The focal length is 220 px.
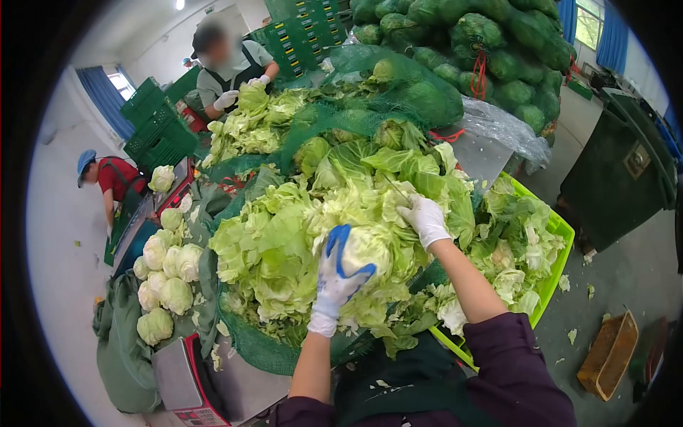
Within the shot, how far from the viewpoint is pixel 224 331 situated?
51.6 cm

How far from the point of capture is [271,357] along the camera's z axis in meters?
0.404

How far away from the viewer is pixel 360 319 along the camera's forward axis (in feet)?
1.484

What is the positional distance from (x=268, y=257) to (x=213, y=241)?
202mm

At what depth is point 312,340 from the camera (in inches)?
13.63

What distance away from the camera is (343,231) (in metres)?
0.405

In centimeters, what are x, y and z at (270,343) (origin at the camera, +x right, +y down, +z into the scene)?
(-21.2, 28.0, 42.8)

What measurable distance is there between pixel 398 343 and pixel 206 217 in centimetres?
72.3

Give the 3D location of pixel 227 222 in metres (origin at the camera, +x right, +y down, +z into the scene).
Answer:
(-0.367, -0.006, 0.521)

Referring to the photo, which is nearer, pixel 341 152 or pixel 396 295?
pixel 396 295

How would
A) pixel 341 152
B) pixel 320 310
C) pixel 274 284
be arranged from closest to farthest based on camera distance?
pixel 320 310 → pixel 274 284 → pixel 341 152

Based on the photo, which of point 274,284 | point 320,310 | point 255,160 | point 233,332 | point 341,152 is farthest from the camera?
point 255,160

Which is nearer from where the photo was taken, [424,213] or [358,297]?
[424,213]

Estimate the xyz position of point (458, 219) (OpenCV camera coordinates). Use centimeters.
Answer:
(24.4, -1.3, 51.2)

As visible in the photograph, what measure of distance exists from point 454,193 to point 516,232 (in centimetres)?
20.1

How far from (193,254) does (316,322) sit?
50.3 cm

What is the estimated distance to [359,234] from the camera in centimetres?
42.0

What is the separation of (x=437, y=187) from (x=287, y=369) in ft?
1.824

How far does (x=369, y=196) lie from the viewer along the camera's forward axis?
499 millimetres

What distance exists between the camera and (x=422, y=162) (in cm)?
55.9

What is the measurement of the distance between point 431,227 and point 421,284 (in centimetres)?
29.0

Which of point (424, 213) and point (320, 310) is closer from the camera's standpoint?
point (320, 310)

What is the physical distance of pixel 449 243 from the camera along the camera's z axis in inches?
15.89
